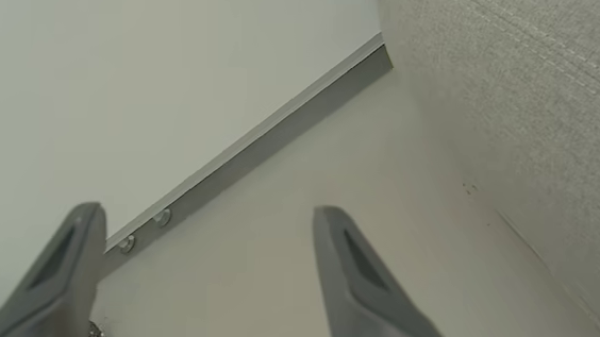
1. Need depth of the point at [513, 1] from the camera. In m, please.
0.306 meters.
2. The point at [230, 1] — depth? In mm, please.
739 millimeters.
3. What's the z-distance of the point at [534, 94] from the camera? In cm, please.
29.0 centimeters.
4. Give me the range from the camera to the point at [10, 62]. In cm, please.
68.9 centimeters.
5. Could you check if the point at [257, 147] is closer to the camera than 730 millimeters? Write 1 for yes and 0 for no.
0
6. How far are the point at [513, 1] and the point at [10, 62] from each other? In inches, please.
25.3 inches.
